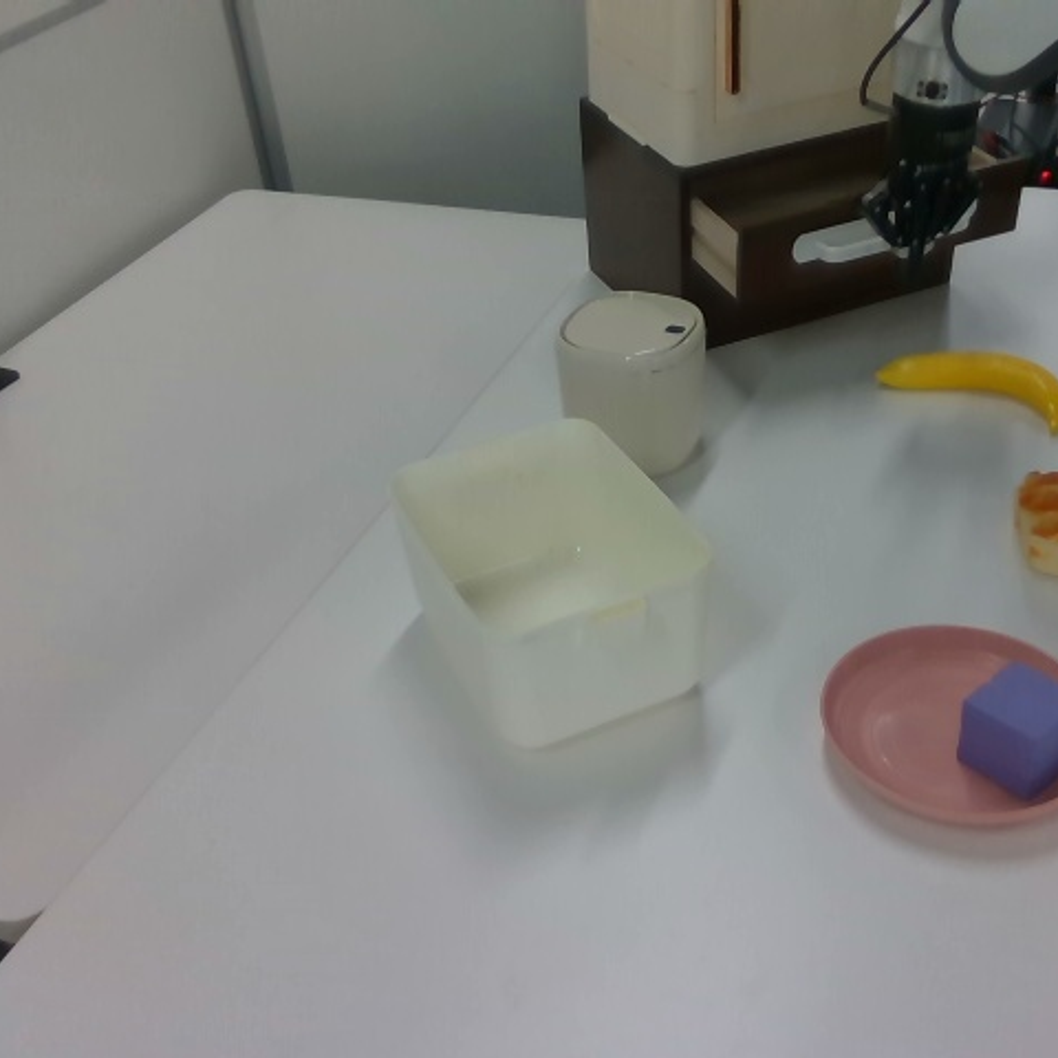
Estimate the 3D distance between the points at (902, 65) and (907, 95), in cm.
2.5
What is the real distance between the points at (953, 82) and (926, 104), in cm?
3.5
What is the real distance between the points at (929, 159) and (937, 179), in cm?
4.6
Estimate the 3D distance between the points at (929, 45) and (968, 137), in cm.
9.6
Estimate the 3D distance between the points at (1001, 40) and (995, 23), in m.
0.01
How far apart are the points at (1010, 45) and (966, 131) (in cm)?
18.4
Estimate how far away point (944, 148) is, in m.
1.16
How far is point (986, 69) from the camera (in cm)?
99.2
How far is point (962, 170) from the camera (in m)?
1.21
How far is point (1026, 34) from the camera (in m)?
0.96
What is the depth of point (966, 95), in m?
1.12
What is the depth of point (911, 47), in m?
1.11
